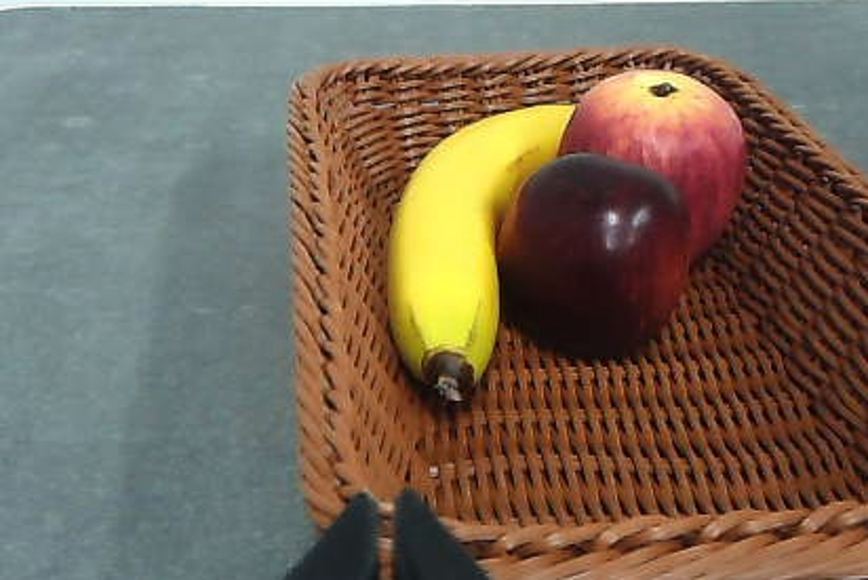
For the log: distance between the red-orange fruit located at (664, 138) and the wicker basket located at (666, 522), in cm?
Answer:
roughly 17.6 cm
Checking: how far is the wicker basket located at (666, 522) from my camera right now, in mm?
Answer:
That's 194 mm.
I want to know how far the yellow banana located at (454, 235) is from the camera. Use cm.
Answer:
31.7 cm.
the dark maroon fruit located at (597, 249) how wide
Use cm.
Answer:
About 6.1 cm, judging by the image.
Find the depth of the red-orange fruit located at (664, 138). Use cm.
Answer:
The camera is 33.4 cm from the red-orange fruit located at (664, 138).
